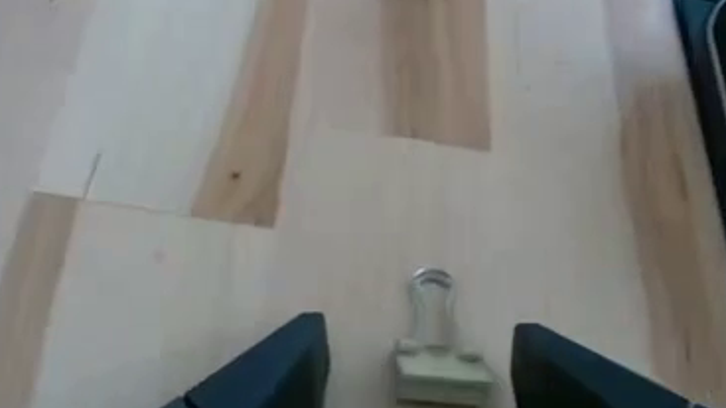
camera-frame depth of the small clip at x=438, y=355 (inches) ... 4.5
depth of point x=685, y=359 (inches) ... 5.0
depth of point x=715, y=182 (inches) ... 5.8
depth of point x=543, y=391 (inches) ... 3.6
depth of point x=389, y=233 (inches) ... 5.0
